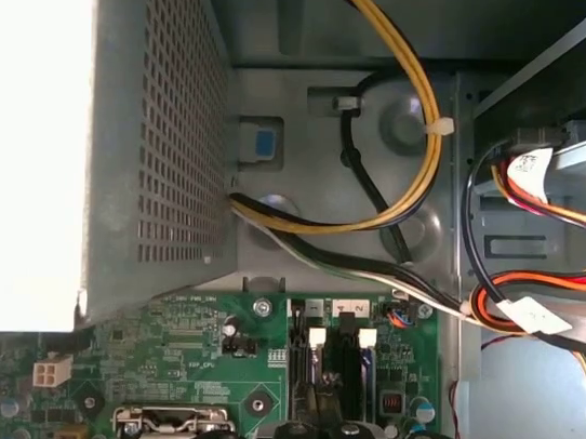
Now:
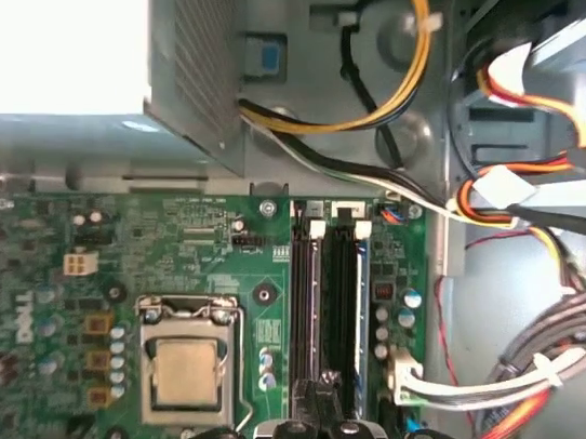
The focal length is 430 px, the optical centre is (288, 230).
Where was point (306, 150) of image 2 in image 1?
[304, 247]
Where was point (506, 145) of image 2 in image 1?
[522, 236]
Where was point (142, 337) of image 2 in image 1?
out of view
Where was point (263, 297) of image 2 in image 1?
[256, 408]
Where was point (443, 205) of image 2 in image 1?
[457, 308]
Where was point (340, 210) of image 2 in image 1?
[342, 313]
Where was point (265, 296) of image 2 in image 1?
[259, 406]
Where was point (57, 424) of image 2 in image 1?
out of view
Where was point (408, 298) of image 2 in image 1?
[420, 412]
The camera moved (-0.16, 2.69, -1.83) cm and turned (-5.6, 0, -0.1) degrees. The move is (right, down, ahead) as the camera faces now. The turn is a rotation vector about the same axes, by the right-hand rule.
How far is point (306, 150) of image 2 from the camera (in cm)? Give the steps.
Same point in image 1: (304, 247)
Lens distortion: small
Without the rotation = (304, 247) rotated by (5.6, 0, 0.1) degrees = (304, 205)
Parallax in y = 205 - 150 = 55 px
Pixels from centre = 205 - 230 = -25 px
Depth = (focal length × move down - pixels from centre × move ahead) / parallax = (430 × 2.69 - (-25) × (-1.83)) / 55 = (1156.7 - 45.75) / 55 = 1110.95 / 55 = 20.2 cm
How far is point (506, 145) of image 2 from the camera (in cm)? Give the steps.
Same point in image 1: (522, 236)
Lens distortion: small
Without the rotation = (522, 236) rotated by (5.6, 0, 0.1) degrees = (523, 194)
Parallax in y = 194 - 145 = 49 px
Pixels from centre = 194 - 230 = -36 px
Depth = (focal length × move down - pixels from centre × move ahead) / parallax = (430 × 2.69 - (-36) × (-1.83)) / 49 = (1156.7 - 65.88) / 49 = 1090.82 / 49 = 22.3 cm
